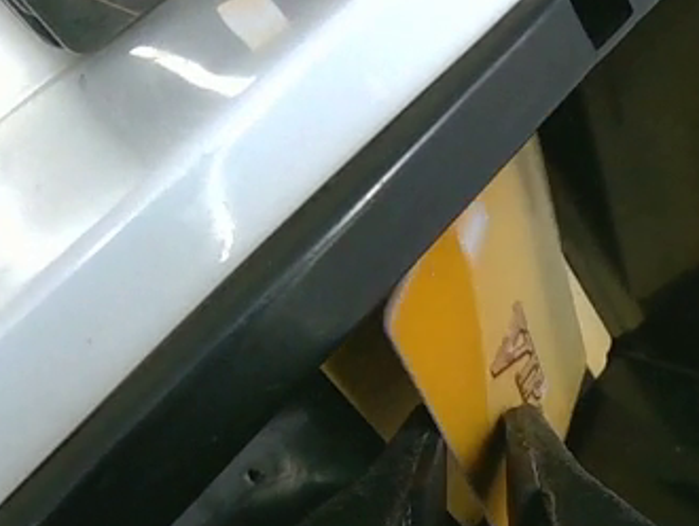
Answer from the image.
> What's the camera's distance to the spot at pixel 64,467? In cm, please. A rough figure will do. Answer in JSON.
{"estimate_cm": 6}
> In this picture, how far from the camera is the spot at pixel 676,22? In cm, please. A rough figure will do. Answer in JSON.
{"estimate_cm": 11}
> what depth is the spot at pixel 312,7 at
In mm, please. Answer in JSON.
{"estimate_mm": 74}
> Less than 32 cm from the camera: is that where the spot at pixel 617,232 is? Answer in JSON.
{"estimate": true}
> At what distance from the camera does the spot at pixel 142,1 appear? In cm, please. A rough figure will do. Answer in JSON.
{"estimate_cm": 13}
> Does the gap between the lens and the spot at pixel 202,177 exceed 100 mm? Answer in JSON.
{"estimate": false}
